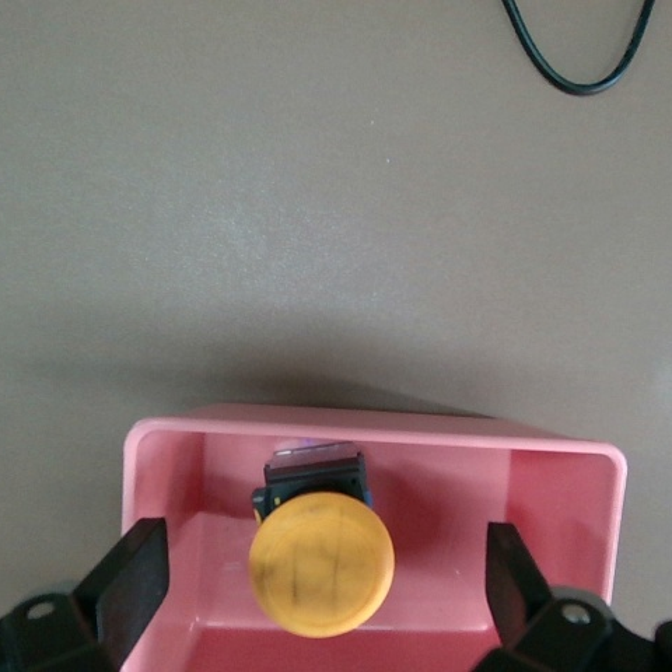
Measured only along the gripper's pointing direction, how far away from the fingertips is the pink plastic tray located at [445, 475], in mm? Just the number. 62
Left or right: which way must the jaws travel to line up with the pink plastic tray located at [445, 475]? right
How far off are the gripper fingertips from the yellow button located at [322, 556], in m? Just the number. 0.023
